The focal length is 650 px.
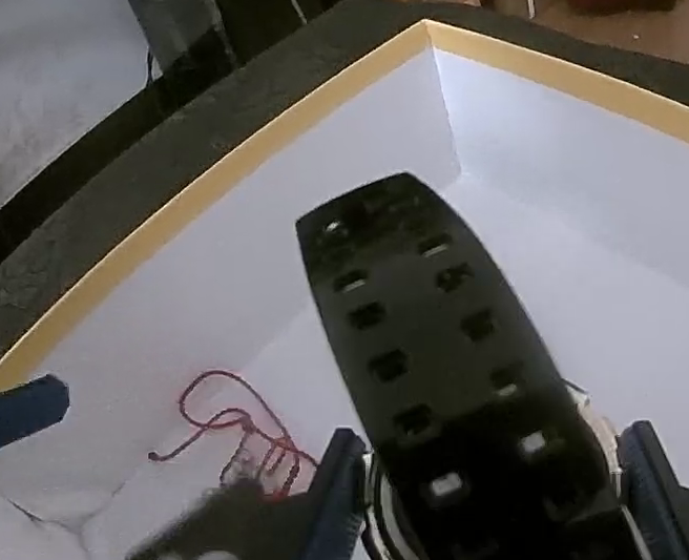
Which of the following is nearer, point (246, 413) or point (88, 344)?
point (88, 344)

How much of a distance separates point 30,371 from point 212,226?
10.4 centimetres

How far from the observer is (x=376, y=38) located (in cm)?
52.4

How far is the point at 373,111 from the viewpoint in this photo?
12.19 inches

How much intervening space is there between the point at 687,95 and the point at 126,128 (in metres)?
1.268

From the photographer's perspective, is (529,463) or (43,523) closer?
(529,463)

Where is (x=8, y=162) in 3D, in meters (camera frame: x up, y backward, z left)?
(0.246, -1.252, 0.744)

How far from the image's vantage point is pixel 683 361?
258 millimetres

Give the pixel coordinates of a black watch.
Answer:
(461, 396)

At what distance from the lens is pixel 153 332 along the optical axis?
11.39 inches

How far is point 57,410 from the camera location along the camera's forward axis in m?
0.227

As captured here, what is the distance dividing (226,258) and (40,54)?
1152 millimetres

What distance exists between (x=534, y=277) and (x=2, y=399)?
24.8 centimetres

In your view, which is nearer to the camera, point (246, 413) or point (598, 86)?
point (598, 86)

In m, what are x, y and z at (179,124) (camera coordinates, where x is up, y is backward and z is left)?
(0.130, -0.529, 0.145)

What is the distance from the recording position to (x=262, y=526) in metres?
0.090

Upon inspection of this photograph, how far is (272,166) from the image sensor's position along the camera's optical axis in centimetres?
29.0

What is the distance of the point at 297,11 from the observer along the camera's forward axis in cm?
108.8
